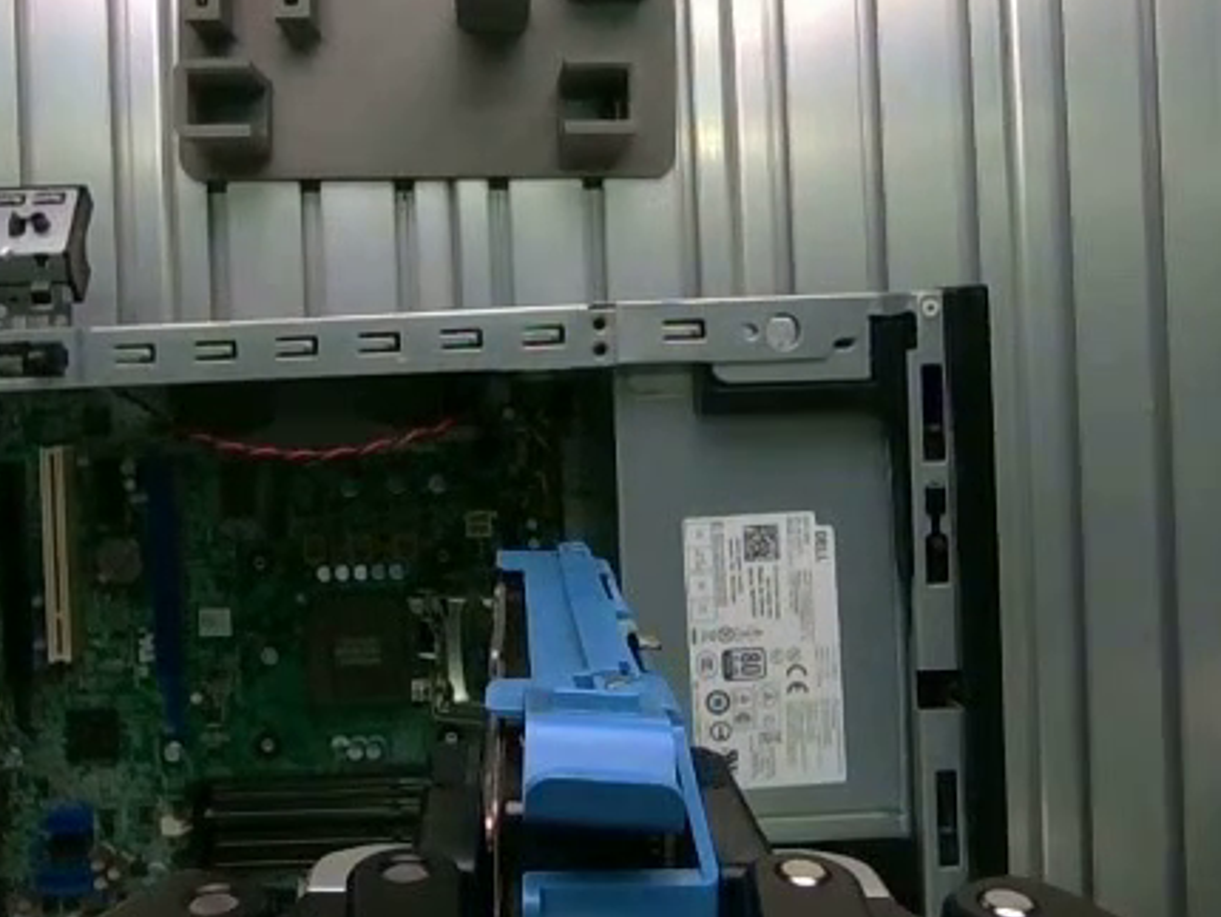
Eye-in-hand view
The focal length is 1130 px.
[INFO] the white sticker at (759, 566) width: 0.042 m
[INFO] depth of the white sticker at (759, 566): 0.316 m
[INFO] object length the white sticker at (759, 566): 0.077 m
